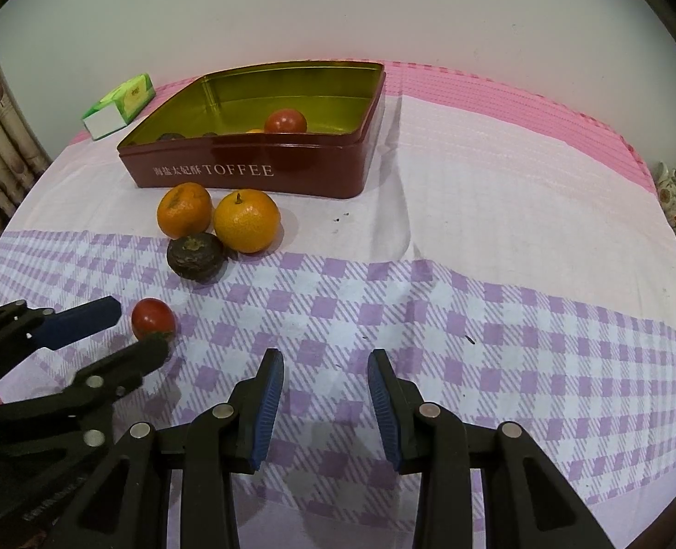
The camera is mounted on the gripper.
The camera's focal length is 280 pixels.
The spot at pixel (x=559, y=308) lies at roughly 146 mm from the camera.
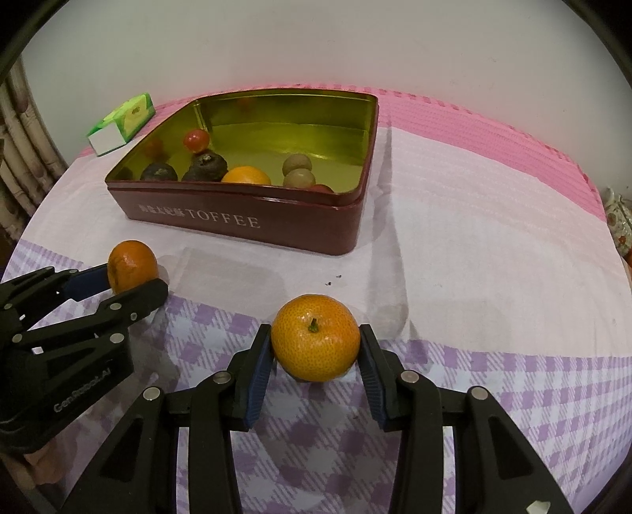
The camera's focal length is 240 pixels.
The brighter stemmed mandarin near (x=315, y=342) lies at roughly 97 mm from the camera.
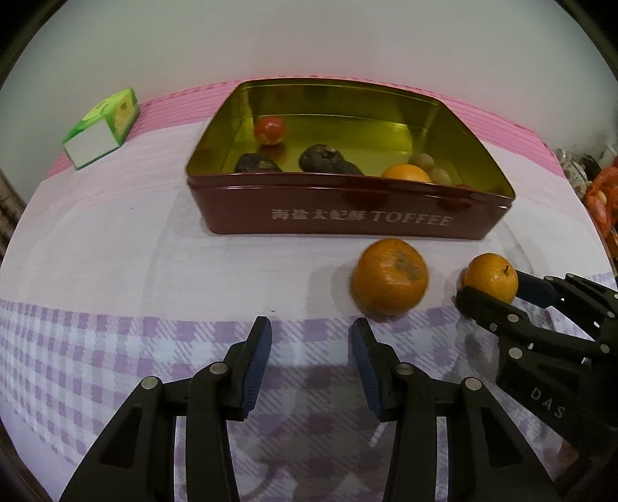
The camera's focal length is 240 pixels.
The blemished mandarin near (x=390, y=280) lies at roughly 113 mm from the camera.
